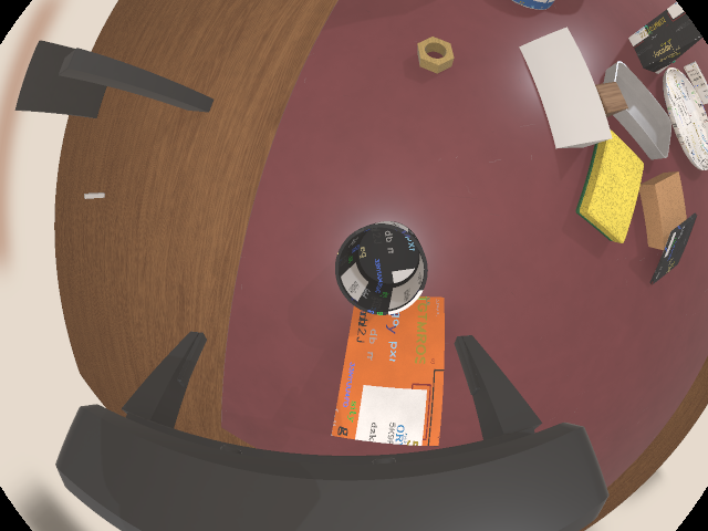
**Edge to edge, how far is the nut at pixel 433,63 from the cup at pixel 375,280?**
0.156 m

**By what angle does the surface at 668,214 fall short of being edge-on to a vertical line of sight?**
90°

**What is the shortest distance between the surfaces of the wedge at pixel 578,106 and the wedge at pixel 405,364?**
0.194 m

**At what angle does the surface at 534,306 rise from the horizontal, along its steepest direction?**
0°

